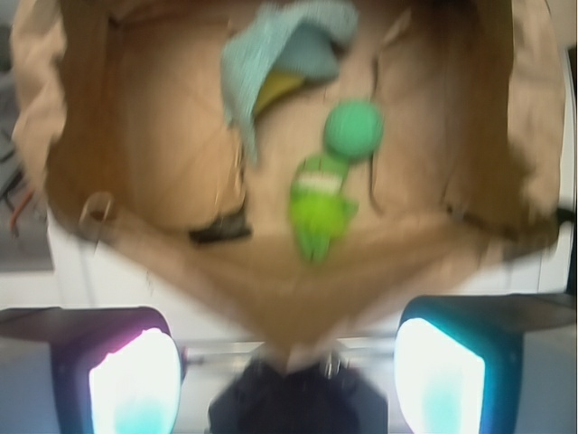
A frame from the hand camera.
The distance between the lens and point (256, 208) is 265mm.
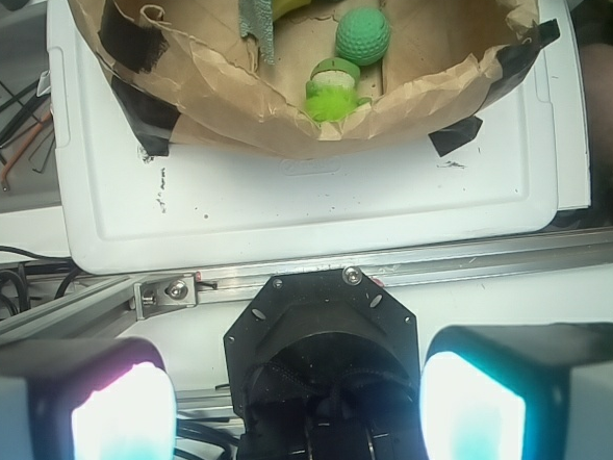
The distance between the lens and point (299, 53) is 281mm.
